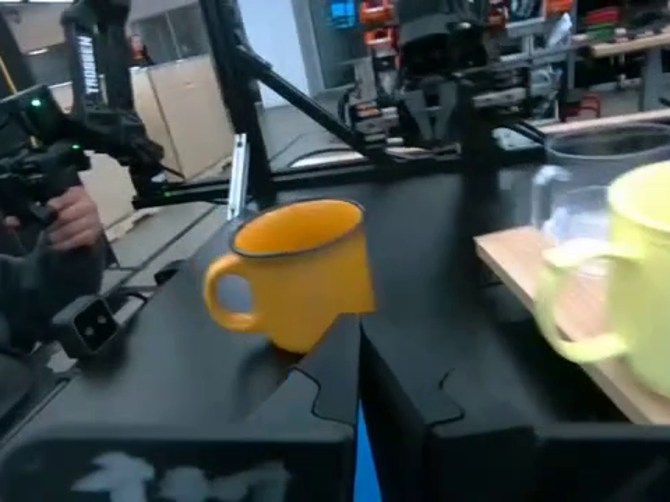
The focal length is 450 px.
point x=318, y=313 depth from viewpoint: 34cm
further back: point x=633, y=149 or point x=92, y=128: Point x=92, y=128
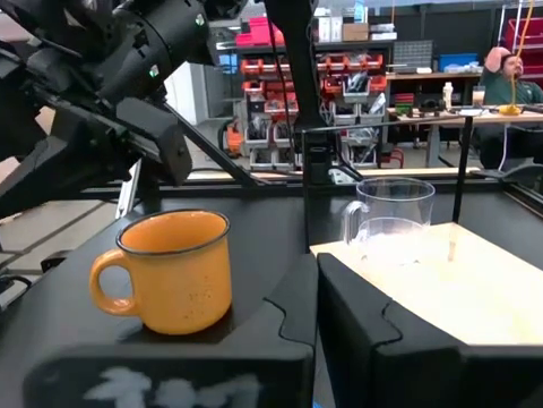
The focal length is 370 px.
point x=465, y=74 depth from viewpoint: 315cm
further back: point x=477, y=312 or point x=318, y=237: Point x=318, y=237
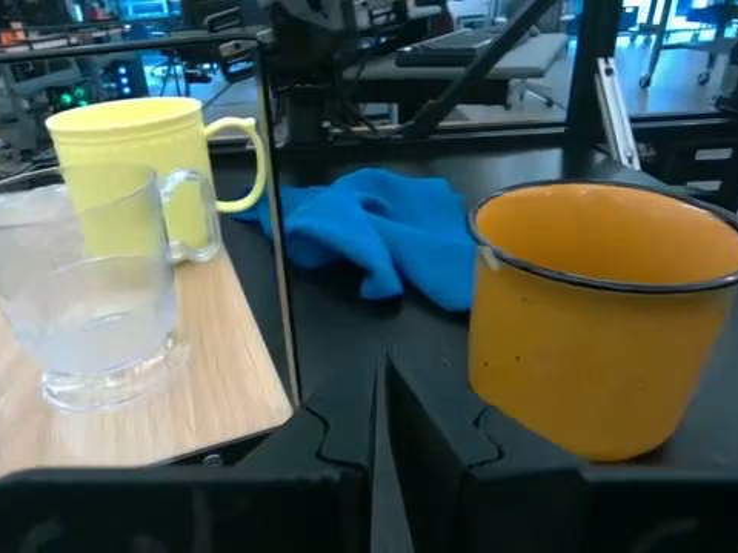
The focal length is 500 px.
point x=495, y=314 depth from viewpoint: 22cm
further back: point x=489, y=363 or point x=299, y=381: Point x=299, y=381
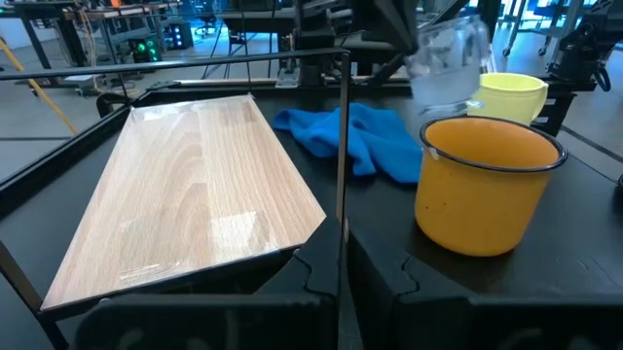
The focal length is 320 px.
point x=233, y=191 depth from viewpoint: 31cm
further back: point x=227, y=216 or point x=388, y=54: Point x=388, y=54
